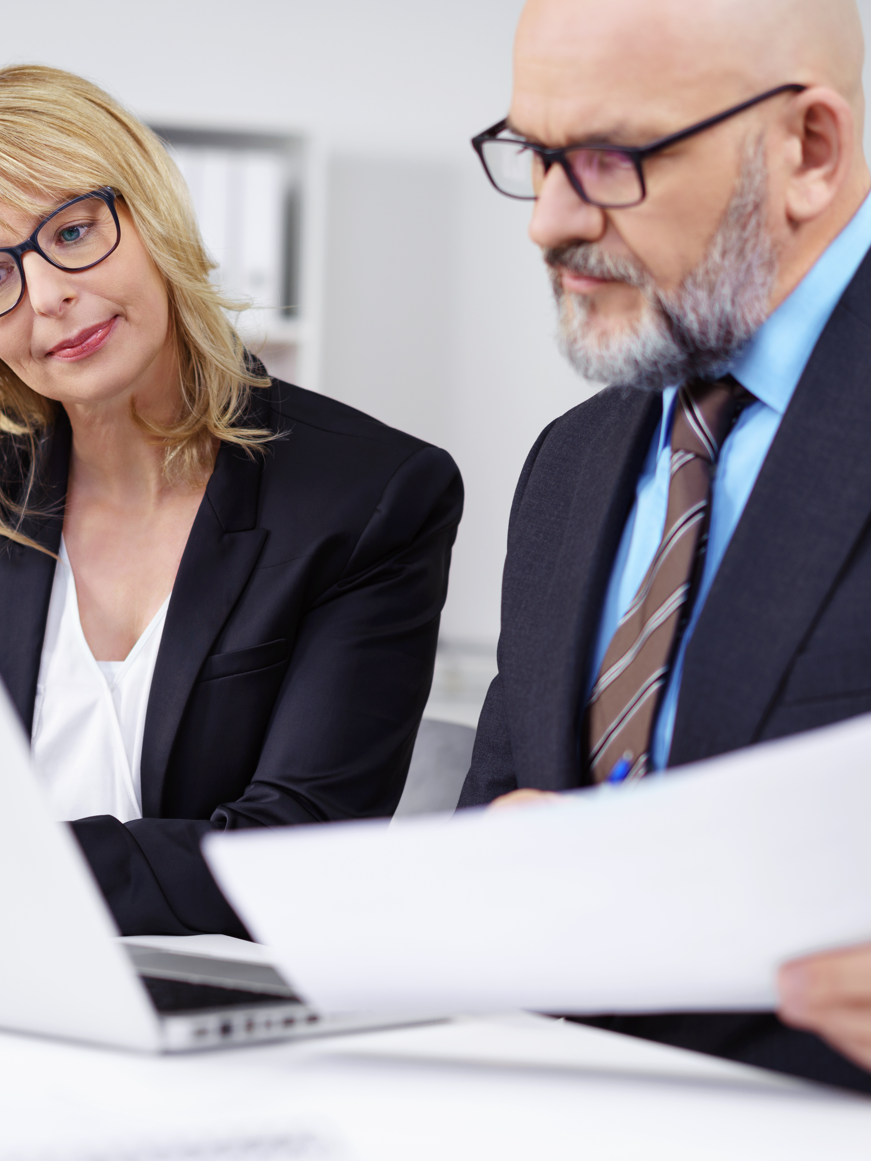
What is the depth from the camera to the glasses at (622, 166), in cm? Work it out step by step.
Edge pixels: (484, 130), (804, 89)
Actual size across the line of sight ≈ 17.8 cm
Size in the image = √((804 − 484)² + (130 − 89)²) = 323 px
Focal length ≈ 2730 px
Depth = focal length × actual size / size in the image = 2730 × 17.8 / 323 = 150.4 cm
